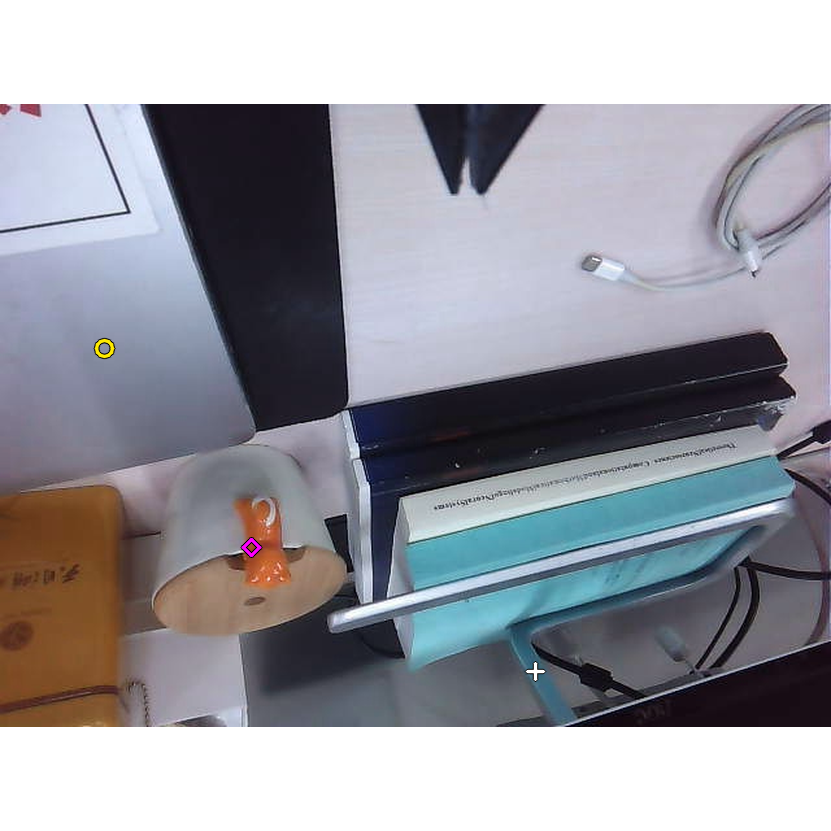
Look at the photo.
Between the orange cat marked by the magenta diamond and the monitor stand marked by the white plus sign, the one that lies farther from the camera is the monitor stand.
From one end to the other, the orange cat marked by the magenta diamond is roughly 2 in.
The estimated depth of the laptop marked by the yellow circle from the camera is 9 in.
